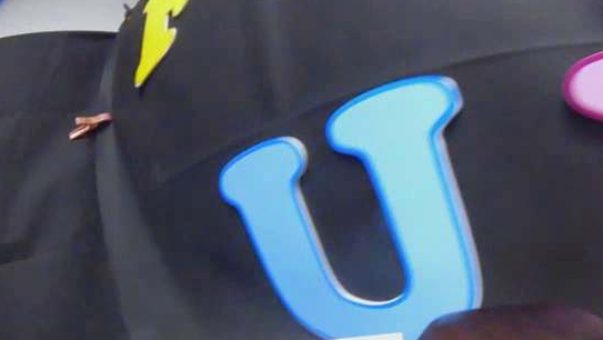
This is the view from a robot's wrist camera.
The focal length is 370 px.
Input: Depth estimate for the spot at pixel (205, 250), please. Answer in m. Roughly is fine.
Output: around 0.53m
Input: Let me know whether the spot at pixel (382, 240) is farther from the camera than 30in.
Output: no
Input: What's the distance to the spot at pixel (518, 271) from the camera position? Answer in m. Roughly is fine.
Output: around 0.25m
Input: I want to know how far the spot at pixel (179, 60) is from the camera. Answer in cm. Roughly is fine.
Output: around 49cm
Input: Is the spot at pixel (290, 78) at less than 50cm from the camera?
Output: yes
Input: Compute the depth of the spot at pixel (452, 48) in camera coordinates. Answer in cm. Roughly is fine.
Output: around 25cm
